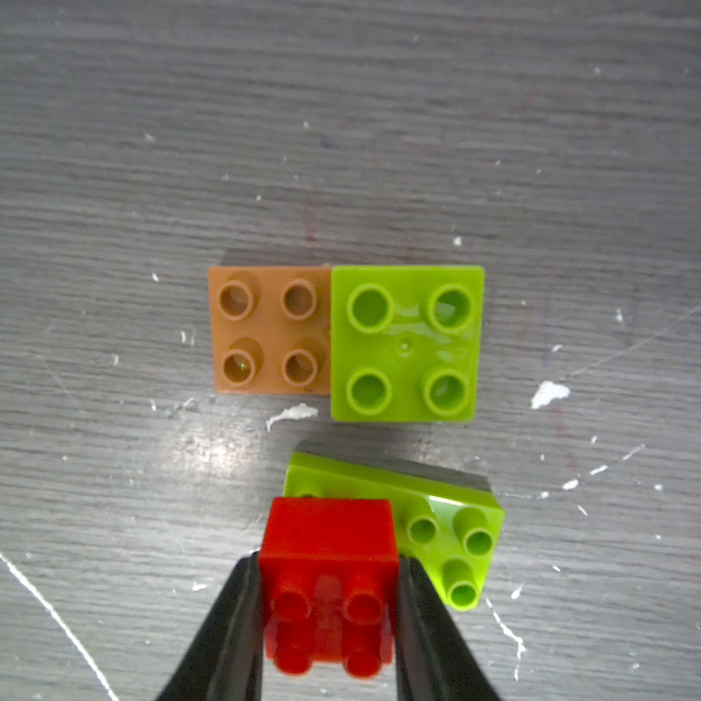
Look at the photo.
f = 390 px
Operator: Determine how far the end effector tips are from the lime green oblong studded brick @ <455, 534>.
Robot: Roughly 3.4 cm.
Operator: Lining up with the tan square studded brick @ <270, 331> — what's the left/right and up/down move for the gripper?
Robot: Left: 1.9 cm / up: 4.8 cm.
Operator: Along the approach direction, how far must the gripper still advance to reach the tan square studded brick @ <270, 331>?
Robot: Roughly 2.9 cm.
